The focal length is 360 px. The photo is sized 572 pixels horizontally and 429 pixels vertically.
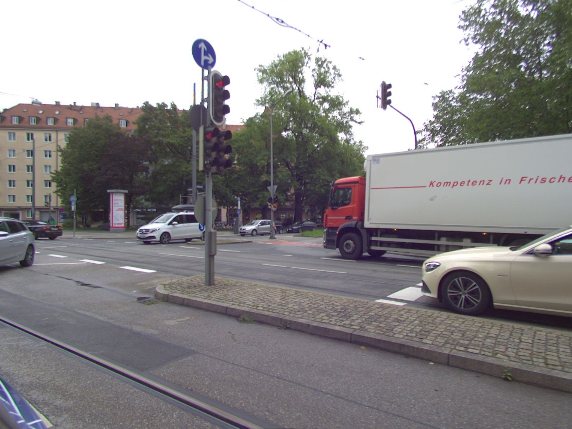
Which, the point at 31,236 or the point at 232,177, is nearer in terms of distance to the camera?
the point at 31,236

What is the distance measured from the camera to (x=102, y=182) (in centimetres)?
3895

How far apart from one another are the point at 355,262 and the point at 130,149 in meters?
35.1

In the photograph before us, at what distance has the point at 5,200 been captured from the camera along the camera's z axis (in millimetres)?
65498

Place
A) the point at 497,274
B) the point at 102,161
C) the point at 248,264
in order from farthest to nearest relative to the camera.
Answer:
the point at 102,161 → the point at 248,264 → the point at 497,274

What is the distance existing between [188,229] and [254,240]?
4763mm

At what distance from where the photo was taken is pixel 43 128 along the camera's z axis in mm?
66557

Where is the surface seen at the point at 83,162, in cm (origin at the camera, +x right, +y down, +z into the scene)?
(-2602, -646, 4596)

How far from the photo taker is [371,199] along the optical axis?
13366 mm

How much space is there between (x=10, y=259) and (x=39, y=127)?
70169mm

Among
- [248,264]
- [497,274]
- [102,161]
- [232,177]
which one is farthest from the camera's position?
[232,177]

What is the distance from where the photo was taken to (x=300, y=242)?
75.1ft

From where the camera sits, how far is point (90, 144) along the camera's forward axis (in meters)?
41.1

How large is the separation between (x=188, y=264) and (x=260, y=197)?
1373 inches

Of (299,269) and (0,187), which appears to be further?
(0,187)

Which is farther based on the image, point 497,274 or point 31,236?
point 31,236

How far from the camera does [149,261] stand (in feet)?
39.1

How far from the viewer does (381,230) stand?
12888mm

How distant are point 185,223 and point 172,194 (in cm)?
2443

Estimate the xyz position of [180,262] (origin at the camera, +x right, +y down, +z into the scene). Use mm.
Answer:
(-3472, 1536, 11745)

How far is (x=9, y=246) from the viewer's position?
1035 cm

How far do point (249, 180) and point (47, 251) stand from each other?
33.8m

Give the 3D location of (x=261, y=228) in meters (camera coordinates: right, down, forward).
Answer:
(-2.33, 1.33, 33.37)
